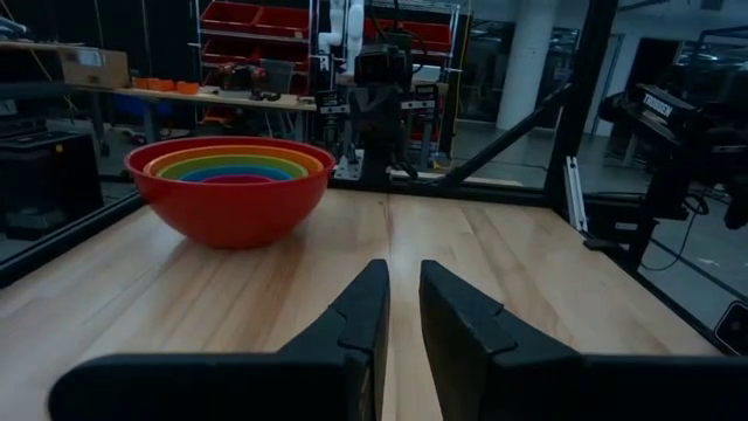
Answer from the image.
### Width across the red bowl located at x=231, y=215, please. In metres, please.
0.206 metres

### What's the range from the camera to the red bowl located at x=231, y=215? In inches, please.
16.4 inches

